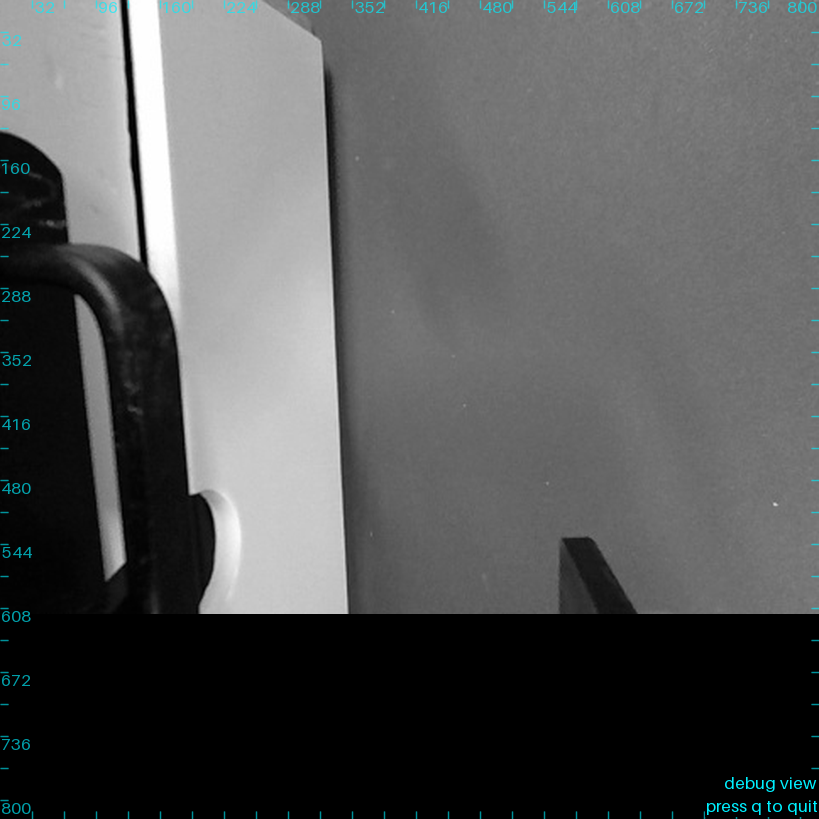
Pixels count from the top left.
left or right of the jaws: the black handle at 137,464 left
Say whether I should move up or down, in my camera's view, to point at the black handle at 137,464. up
